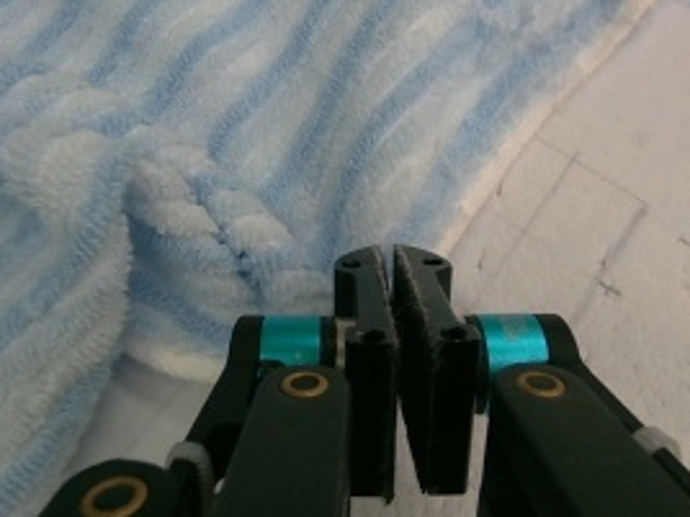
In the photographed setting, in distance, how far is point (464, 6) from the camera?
6.02 inches

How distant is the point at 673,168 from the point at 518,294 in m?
0.053

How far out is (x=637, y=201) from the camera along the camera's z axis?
0.443 feet

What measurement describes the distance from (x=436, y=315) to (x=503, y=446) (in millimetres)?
20

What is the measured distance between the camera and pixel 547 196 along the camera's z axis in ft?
0.441

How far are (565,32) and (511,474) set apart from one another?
0.127m

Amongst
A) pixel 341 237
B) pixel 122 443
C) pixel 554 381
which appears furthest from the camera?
pixel 341 237

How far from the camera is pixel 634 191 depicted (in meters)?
0.136

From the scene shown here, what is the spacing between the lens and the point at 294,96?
5.58 inches

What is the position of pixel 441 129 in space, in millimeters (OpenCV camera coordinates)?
(24, -32, 139)

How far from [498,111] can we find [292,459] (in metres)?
0.112

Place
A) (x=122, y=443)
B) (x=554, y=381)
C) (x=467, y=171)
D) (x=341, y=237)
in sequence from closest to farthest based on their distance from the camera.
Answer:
(x=554, y=381), (x=122, y=443), (x=341, y=237), (x=467, y=171)

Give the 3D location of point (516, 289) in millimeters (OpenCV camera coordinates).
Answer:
(38, 7, 126)

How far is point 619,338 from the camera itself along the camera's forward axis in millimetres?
123

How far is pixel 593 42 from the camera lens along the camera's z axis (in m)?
0.151

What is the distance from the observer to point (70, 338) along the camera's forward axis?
98 mm

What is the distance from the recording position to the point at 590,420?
62mm

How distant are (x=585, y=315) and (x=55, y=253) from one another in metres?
0.111

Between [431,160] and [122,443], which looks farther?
[431,160]

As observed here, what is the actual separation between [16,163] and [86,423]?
0.051m

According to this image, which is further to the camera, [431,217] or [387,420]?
[431,217]

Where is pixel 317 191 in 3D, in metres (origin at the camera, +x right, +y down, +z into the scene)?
(-0.006, -0.015, 0.128)

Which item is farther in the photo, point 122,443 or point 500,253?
point 500,253
